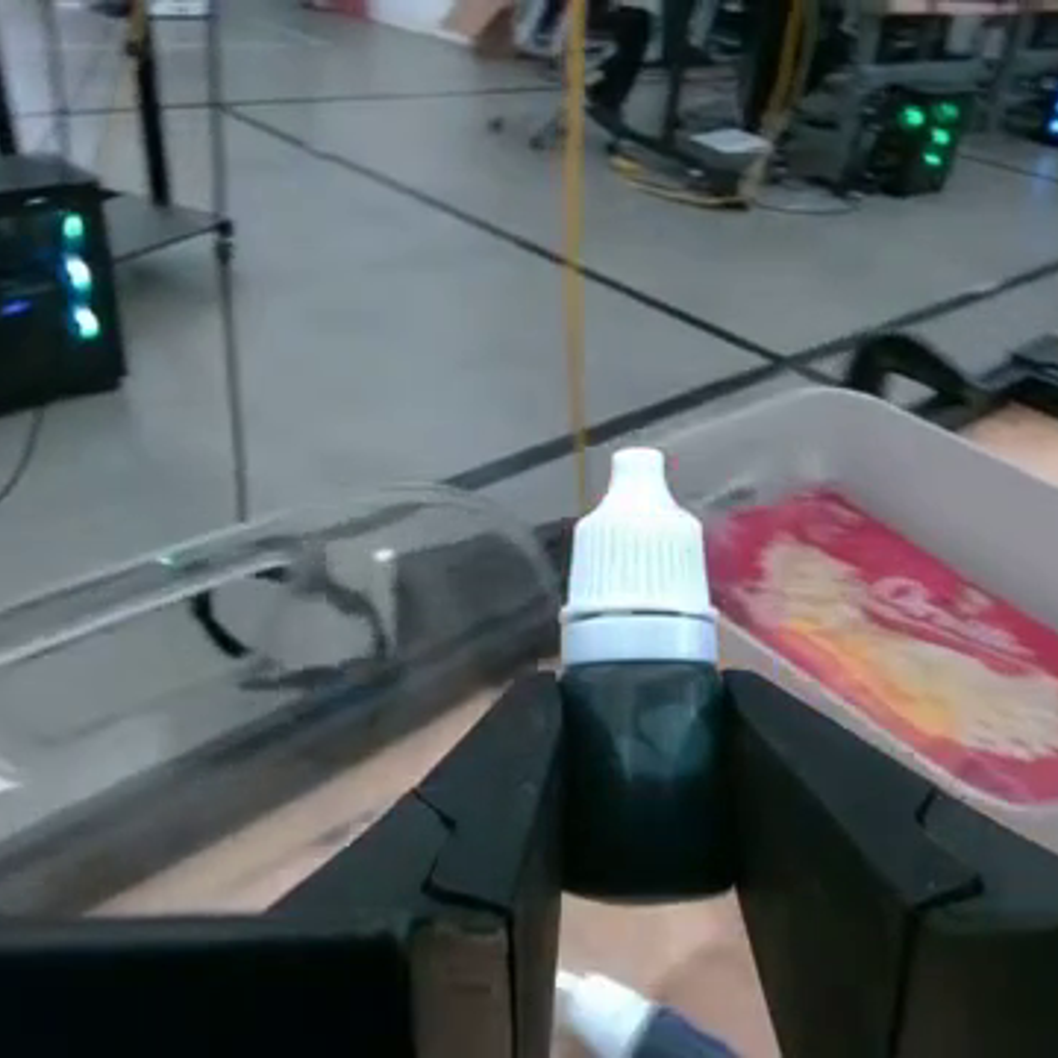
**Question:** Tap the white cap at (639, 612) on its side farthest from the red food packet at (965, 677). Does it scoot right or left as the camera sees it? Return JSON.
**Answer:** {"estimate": "right"}

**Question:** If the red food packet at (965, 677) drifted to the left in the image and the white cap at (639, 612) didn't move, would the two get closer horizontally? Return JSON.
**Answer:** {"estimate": "yes"}

